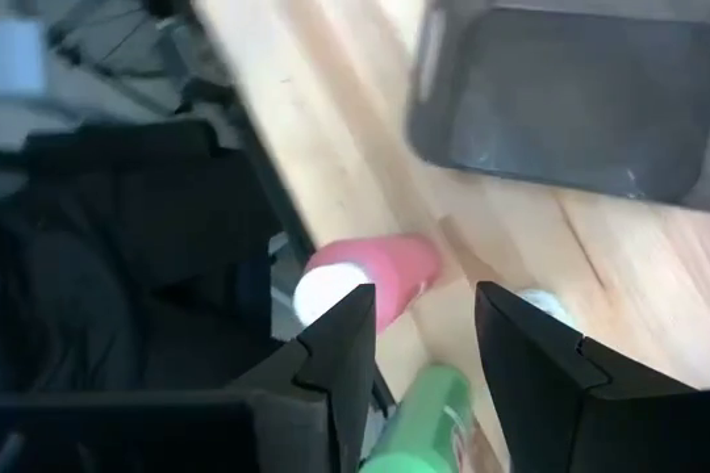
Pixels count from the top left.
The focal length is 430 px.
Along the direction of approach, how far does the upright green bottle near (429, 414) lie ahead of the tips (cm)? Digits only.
10.0
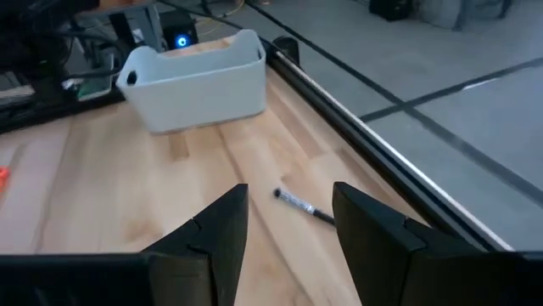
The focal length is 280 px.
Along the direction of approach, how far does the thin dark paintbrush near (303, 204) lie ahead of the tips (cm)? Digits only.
14.7
